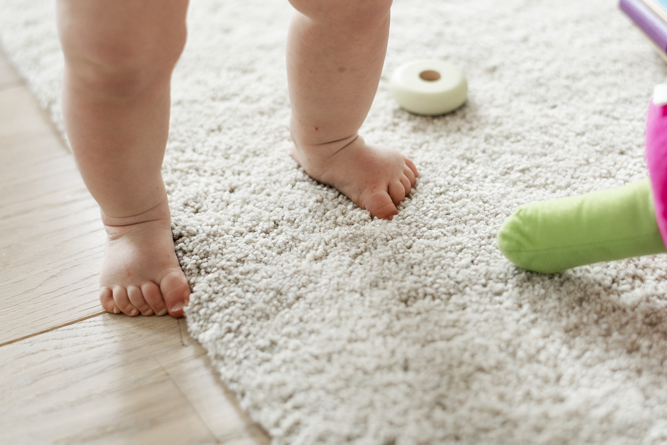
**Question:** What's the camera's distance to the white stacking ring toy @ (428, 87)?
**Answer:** Approx. 0.873 m.

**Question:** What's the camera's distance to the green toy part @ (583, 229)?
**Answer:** Approx. 0.656 m.

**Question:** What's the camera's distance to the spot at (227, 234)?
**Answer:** Approx. 0.743 m.

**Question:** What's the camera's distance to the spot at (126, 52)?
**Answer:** Approx. 0.604 m.

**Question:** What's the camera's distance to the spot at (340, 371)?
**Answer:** Approx. 0.635 m.

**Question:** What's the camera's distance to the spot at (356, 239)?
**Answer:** Approx. 0.732 m.

